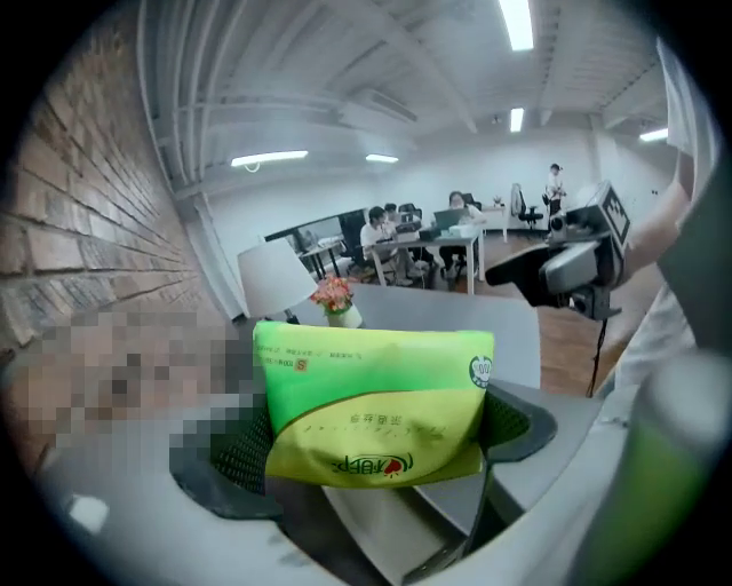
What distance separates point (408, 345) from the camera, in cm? 9 cm, roughly.
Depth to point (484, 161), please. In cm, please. 281 cm, roughly.
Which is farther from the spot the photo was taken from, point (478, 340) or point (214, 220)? Point (214, 220), I'd say.
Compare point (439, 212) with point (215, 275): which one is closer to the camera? Point (439, 212), I think.
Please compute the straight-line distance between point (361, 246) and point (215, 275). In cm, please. ~275 cm
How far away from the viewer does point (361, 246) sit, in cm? Its depth is about 244 cm.
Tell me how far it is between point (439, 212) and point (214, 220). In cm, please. Somewhere around 361 cm.
